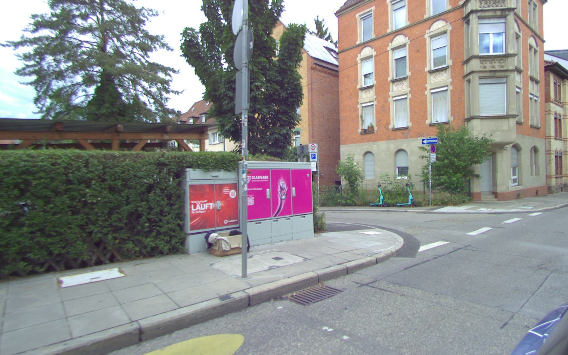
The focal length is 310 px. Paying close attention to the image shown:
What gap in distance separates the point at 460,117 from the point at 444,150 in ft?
8.85

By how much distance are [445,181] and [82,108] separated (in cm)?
2330

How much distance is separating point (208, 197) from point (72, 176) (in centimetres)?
224

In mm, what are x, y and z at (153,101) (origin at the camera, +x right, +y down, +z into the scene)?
(-11514, -6423, 27851)

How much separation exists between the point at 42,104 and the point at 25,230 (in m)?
24.2

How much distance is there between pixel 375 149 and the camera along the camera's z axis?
22.4 m

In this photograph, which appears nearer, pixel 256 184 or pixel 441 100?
pixel 256 184

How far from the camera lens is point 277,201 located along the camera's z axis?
700cm

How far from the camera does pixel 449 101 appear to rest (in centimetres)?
1880

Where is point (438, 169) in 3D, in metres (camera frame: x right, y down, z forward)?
(8.36, -0.43, 16.99)

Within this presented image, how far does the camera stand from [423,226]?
10.0 m

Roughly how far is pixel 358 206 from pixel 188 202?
13.2m

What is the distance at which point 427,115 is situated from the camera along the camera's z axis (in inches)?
770

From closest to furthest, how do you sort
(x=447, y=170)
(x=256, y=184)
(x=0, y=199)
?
(x=0, y=199) < (x=256, y=184) < (x=447, y=170)

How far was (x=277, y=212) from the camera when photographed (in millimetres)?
7006

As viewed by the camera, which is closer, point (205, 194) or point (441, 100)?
point (205, 194)

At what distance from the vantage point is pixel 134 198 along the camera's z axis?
211 inches

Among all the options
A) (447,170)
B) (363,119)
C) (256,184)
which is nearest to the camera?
(256,184)

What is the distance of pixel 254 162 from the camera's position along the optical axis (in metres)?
6.63

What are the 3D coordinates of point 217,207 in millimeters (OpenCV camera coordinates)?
(-1316, 574, 6259)

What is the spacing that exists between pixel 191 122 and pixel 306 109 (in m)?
21.0

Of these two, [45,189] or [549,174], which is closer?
[45,189]

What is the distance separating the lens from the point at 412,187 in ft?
62.9
